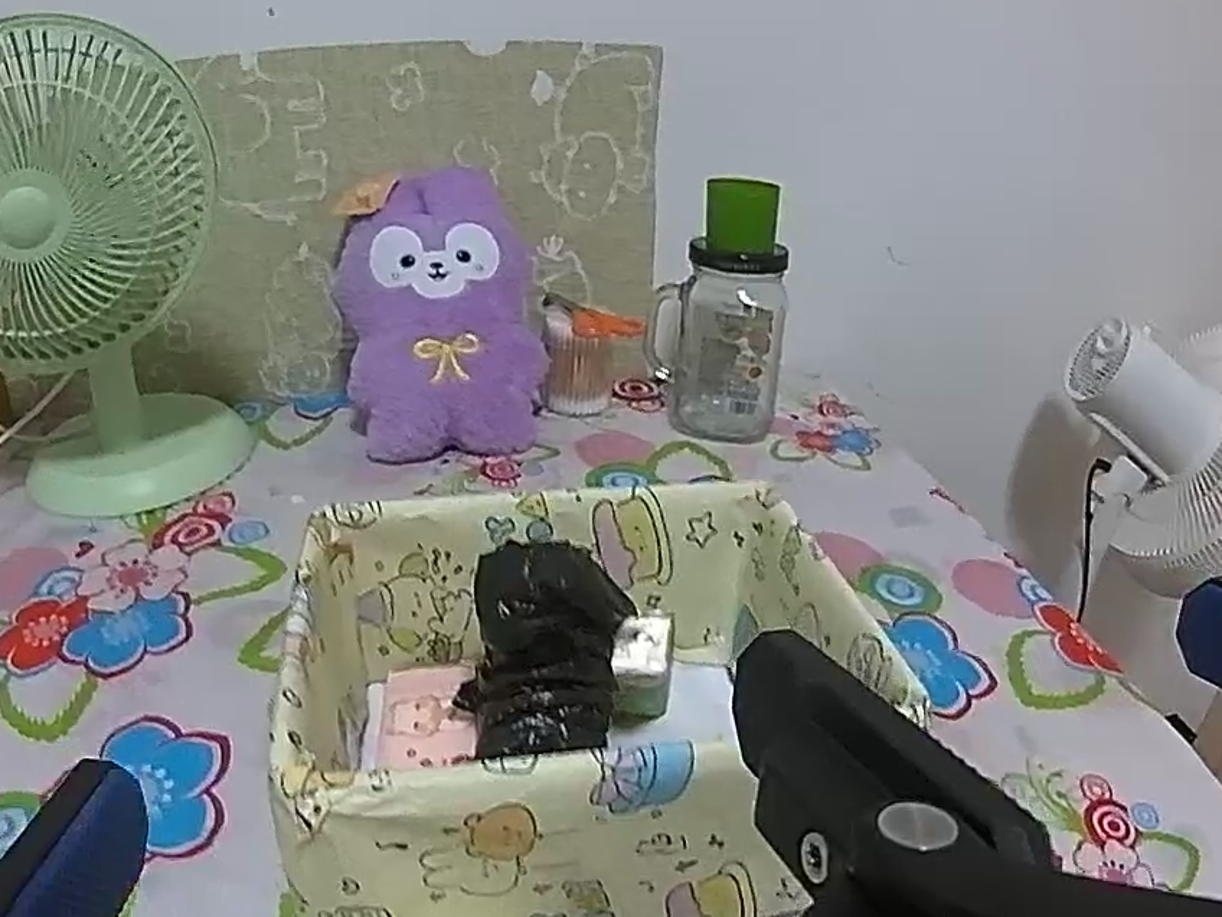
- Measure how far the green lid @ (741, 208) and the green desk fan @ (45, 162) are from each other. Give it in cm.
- The green desk fan @ (45, 162) lies at a distance from the green lid @ (741, 208) of about 43.5 centimetres.
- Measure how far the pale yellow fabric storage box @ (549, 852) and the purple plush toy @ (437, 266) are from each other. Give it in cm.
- The purple plush toy @ (437, 266) lies at a distance from the pale yellow fabric storage box @ (549, 852) of about 44.9 centimetres.
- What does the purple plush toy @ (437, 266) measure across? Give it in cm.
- The purple plush toy @ (437, 266) is roughly 12.0 centimetres across.
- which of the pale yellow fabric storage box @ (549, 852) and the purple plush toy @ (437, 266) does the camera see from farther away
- In this photo, of the pale yellow fabric storage box @ (549, 852) and the purple plush toy @ (437, 266), the more distant one is the purple plush toy.
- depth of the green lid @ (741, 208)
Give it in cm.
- The camera sees the green lid @ (741, 208) at a depth of 56.1 centimetres.
